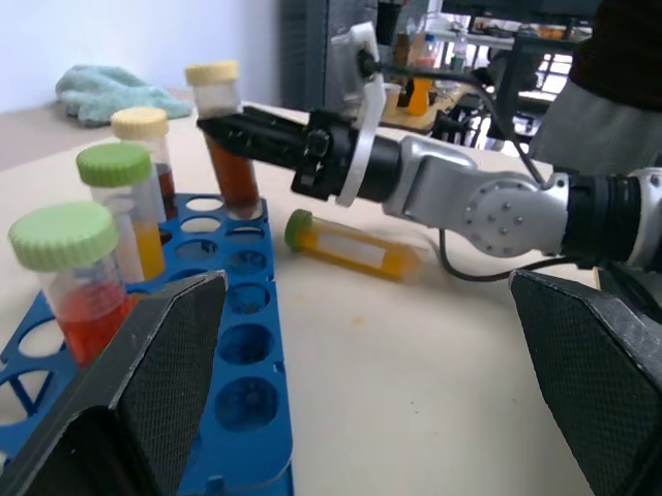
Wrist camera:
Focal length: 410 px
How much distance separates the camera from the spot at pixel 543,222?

0.266 m

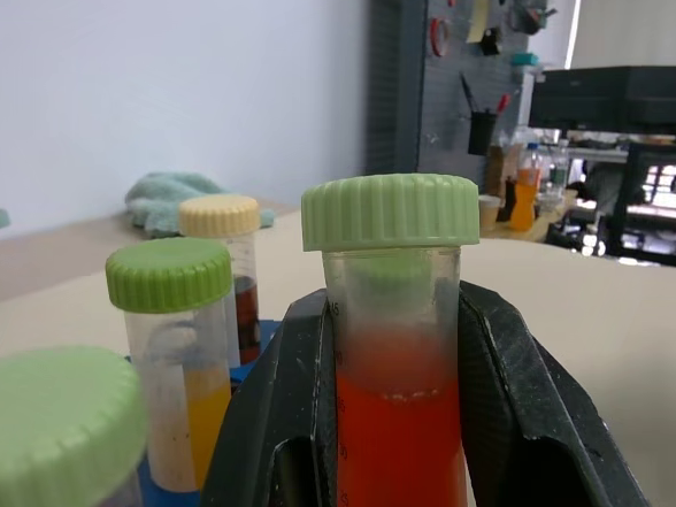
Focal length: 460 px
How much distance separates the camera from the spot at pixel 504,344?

0.069 m

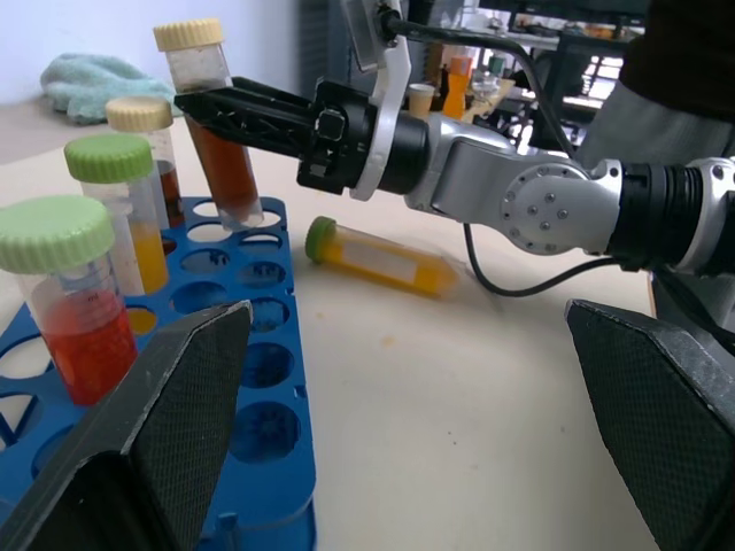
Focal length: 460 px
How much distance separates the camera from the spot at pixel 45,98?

0.647 m

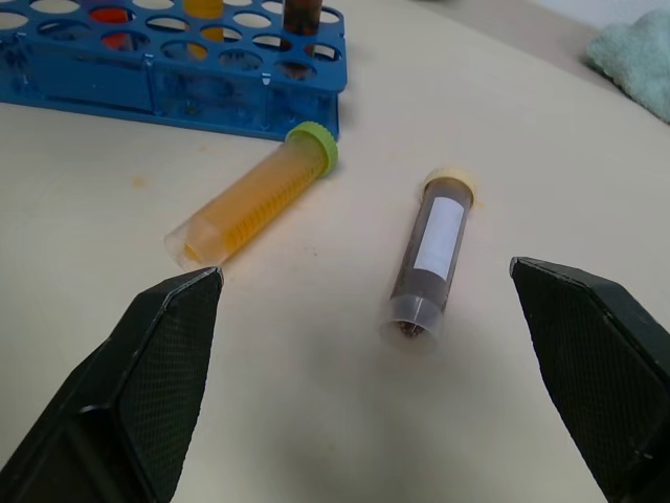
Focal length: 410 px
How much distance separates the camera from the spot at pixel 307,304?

0.214 m

